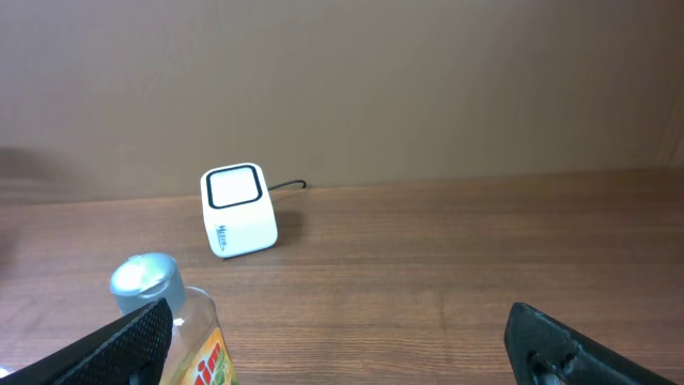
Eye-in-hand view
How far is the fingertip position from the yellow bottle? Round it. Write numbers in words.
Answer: twelve centimetres
